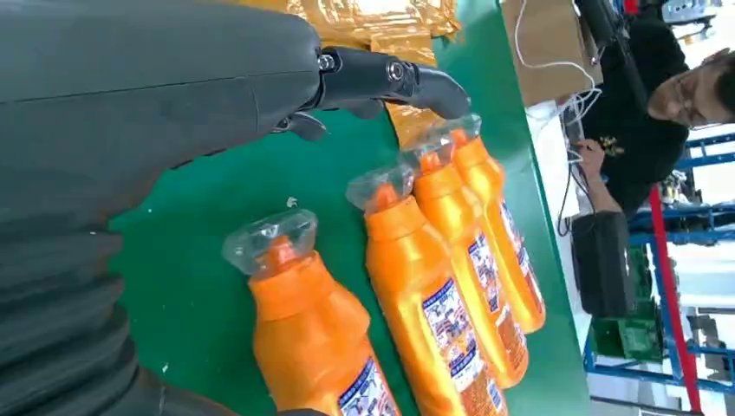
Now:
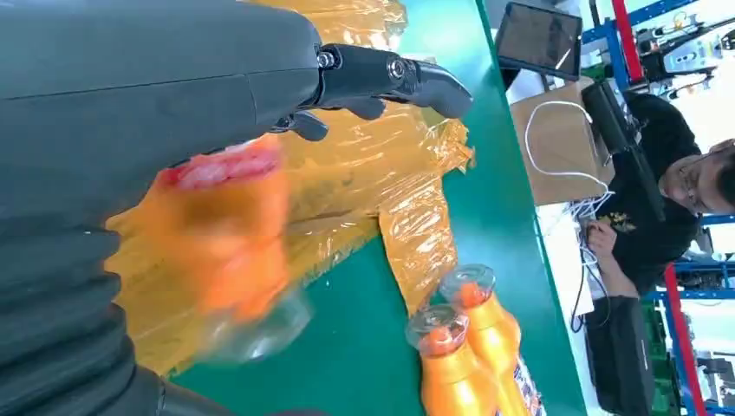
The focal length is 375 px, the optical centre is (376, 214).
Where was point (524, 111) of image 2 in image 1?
[514, 7]
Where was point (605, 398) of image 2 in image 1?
[588, 300]
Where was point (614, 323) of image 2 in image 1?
[598, 228]
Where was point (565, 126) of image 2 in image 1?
[554, 22]
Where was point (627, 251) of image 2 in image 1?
[614, 172]
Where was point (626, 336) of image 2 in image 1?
[609, 242]
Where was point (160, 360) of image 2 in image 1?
hidden
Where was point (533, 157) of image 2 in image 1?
[522, 54]
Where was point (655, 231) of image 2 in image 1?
[642, 151]
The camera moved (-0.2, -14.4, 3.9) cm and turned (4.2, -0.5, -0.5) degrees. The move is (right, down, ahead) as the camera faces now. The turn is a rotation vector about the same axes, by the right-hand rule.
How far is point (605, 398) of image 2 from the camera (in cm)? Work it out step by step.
Match in image 1: (588, 300)
Lens distortion: small
Corrected for the turn = (588, 300) rotated by (-4.2, 0.5, 0.5) degrees = (596, 332)
Shift in y = 332 - 398 = -66 px
Pixels from centre = 332 - 214 = 118 px
Depth = (focal length * move down - pixels from centre * move ahead) / shift = (375 * (-14.4) - 118 * 3.9) / (-66) = (-5400 - 460.2) / (-66) = -5860.2 / (-66) = 88.8 cm
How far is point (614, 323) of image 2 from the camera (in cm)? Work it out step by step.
Match in image 1: (598, 228)
Lens distortion: small
Corrected for the turn = (598, 228) rotated by (-4.2, 0.5, 0.5) degrees = (603, 258)
Shift in y = 258 - 323 = -65 px
Pixels from centre = 258 - 214 = 44 px
Depth = (focal length * move down - pixels from centre * move ahead) / shift = (375 * (-14.4) - 44 * 3.9) / (-65) = (-5400 - 171.6) / (-65) = -5571.6 / (-65) = 85.7 cm
